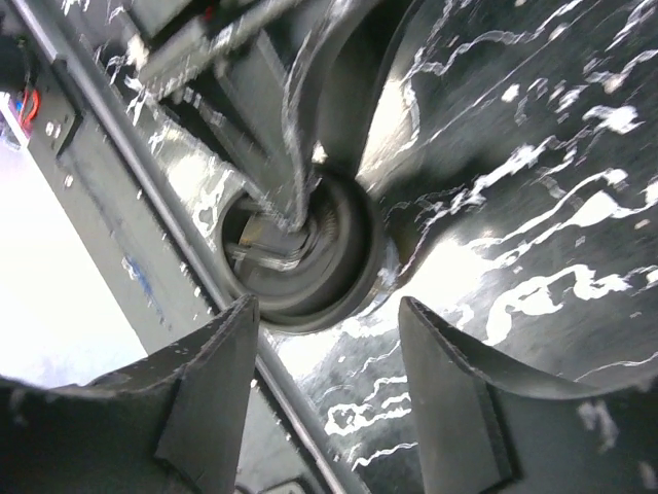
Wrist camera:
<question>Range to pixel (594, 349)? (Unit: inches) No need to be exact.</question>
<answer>9 in.</answer>
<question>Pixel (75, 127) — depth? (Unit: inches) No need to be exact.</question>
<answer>16 in.</answer>
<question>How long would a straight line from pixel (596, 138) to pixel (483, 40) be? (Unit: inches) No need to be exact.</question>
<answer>3 in.</answer>
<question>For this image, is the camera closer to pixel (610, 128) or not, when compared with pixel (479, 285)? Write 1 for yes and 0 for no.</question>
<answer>1</answer>
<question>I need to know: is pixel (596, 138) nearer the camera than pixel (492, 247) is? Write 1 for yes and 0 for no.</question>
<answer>1</answer>
